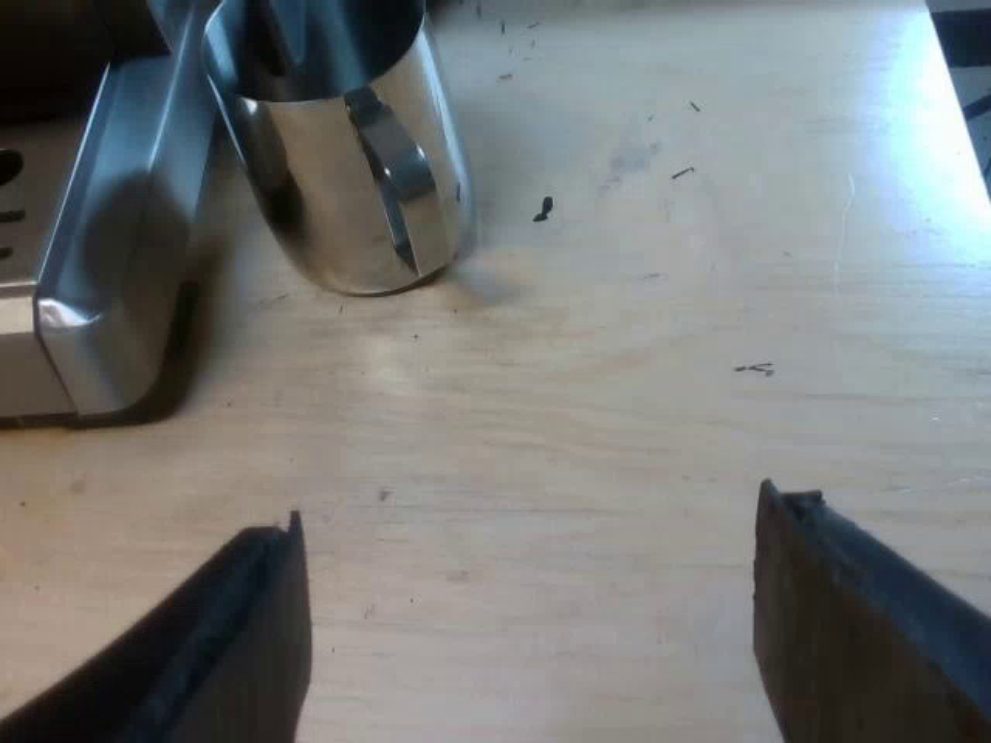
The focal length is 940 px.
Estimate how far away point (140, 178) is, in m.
0.32
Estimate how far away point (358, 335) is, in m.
0.34
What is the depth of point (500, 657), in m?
0.27
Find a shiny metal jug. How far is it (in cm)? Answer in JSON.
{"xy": [373, 217], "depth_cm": 31.4}
